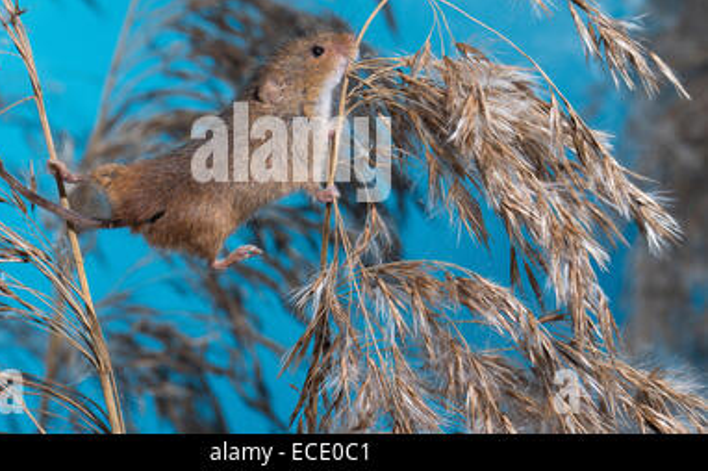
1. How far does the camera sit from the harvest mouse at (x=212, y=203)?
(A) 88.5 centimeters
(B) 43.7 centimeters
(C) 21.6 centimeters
C
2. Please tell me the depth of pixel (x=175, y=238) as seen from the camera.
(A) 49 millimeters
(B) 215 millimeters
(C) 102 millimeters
B
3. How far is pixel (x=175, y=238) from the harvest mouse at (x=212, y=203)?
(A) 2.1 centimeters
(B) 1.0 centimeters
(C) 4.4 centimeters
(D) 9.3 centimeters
B
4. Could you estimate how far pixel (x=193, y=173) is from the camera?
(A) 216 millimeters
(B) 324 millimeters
A
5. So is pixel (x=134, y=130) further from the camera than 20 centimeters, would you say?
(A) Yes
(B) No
A
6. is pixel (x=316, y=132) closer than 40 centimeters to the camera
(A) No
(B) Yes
B
